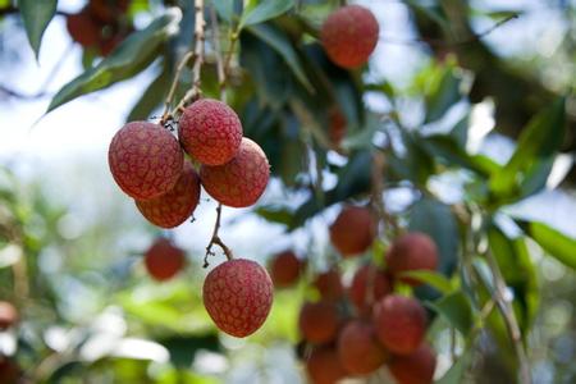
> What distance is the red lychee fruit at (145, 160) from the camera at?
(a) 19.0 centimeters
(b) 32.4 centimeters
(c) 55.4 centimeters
c
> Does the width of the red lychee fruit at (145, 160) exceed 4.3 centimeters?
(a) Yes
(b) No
b
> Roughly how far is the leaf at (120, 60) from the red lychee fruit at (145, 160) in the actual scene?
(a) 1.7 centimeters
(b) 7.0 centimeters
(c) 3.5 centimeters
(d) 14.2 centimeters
d
